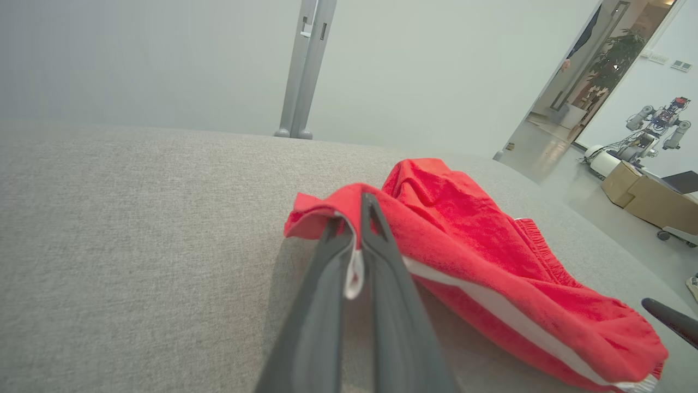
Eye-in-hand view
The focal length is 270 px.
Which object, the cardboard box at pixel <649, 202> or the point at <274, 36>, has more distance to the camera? That would be the cardboard box at pixel <649, 202>.
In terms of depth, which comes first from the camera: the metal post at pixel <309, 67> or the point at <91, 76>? The point at <91, 76>, by the look of it.
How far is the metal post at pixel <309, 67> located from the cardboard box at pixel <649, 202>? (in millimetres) ~2560 mm
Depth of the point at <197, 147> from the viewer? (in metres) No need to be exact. It's 0.29 m away.
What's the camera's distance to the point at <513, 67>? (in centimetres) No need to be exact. The camera is 93 cm from the point at <513, 67>.
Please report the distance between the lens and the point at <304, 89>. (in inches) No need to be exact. Roughly 26 in from the viewpoint.
